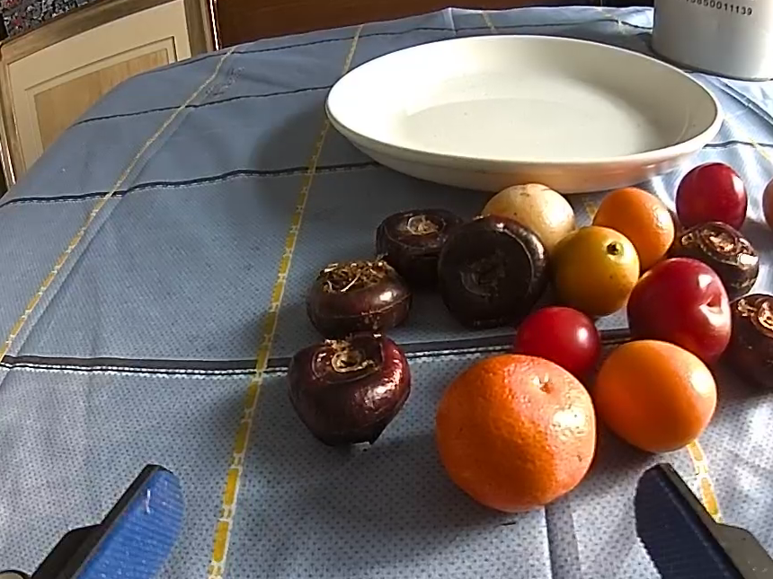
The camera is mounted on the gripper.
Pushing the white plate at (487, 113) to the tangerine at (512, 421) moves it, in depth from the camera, closer
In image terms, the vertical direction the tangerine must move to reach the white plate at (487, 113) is up.
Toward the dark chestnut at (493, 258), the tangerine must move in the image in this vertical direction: up.
